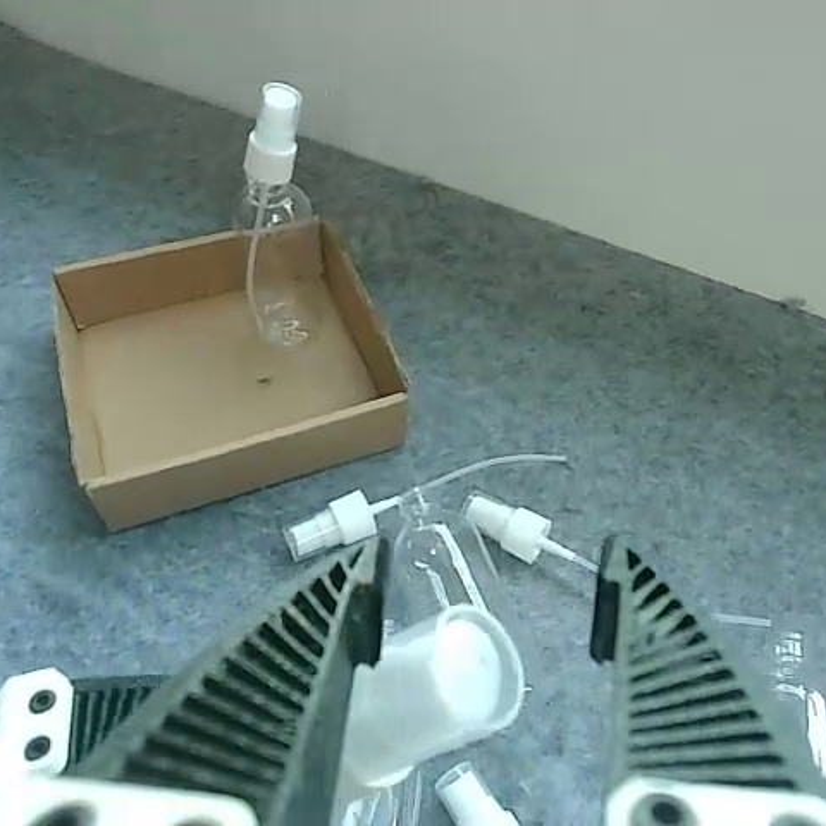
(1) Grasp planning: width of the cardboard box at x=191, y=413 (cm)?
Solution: 16.0 cm
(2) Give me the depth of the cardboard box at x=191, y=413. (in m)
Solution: 0.418 m
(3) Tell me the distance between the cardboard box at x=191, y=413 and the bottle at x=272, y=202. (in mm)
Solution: 121 mm
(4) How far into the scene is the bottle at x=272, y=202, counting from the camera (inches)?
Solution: 15.3 in
